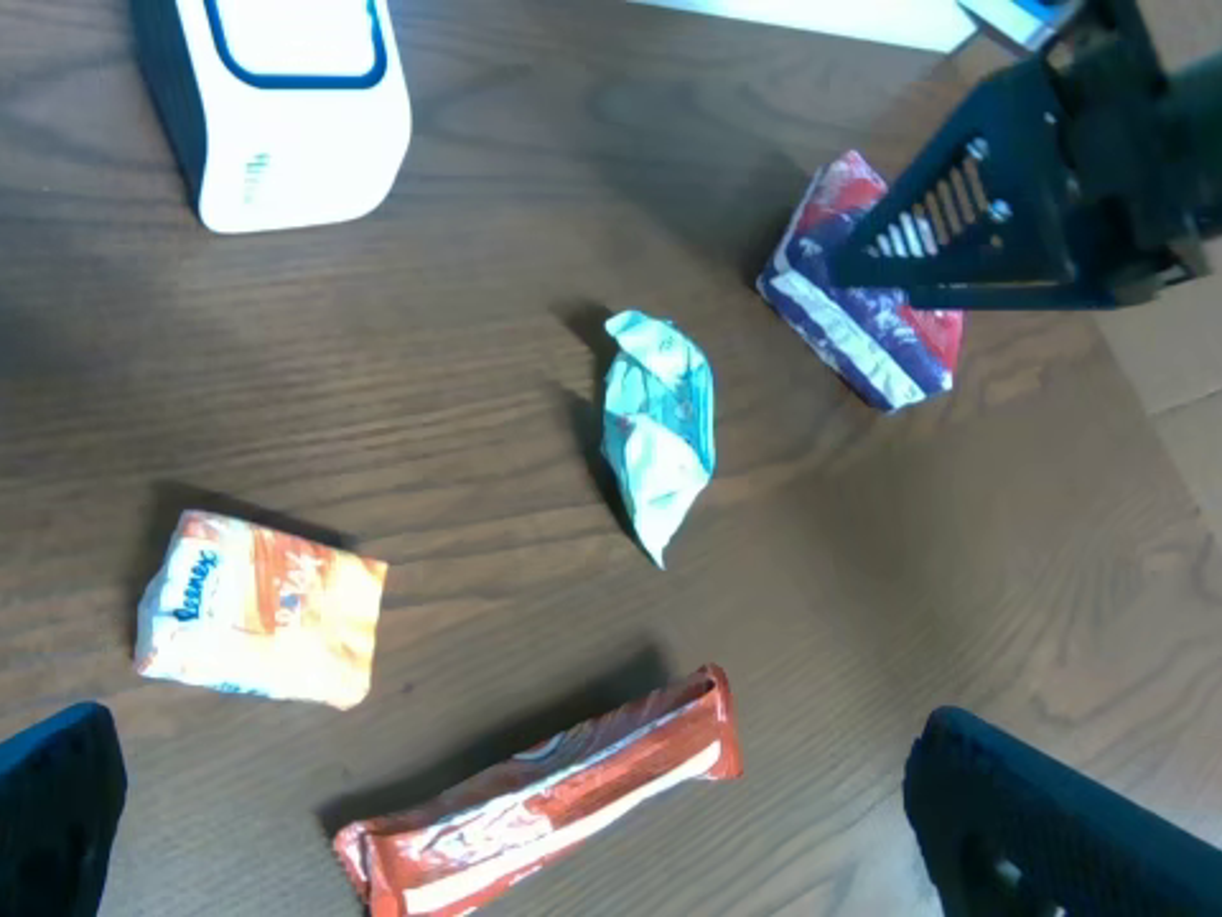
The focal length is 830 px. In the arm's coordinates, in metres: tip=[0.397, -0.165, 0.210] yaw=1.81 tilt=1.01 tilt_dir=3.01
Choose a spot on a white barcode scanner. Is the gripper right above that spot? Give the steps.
White barcode scanner: pixel (268, 72)
Spot straight below the gripper: (163, 819)
Gap right in the picture ≈ -0.024 m (measured parallel to the ground, though from here the point appears right of the landing spot)
Gap up in the picture ≈ 0.253 m
Picture right, in the arm's axes = (cos(yaw), sin(yaw)) = (cos(1.81), sin(1.81)) = (-0.237, 0.972)
Picture up, in the arm's axes = (-sin(yaw), cos(yaw)) = (-0.972, -0.237)
Move = gap right × picture right + gap up × picture up = -0.024 × (-0.237, 0.972) + 0.253 × (-0.972, -0.237) = (-0.240, -0.083) m
Target = tip + move = (0.397, -0.165) + (-0.240, -0.083) = (0.157, -0.248) m
Distance to move = √((-0.240)² + (-0.083)²) = 0.254 m
Lined up (within 0.02 m)? 0.254 ≥ 0.02, so no
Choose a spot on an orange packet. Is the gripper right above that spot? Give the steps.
Orange packet: pixel (434, 857)
Spot straight below the gripper: (163, 819)
Gap right in the picture ≈ 0.085 m
Gap up in the picture ≈ -0.009 m
Picture right, in the arm's axes = (cos(yaw), sin(yaw)) = (cos(1.81), sin(1.81)) = (-0.237, 0.972)
Picture up, in the arm's axes = (-sin(yaw), cos(yaw)) = (-0.972, -0.237)
Move = gap right × picture right + gap up × picture up = 0.085 × (-0.237, 0.972) + (-0.009) × (-0.972, -0.237) = (-0.011, 0.085) m
Target = tip + move = (0.397, -0.165) + (-0.011, 0.085) = (0.386, -0.080) m
Distance to move = √((-0.011)² + 0.085²) = 0.086 m
Lined up (within 0.02 m)? 0.086 ≥ 0.02, so no
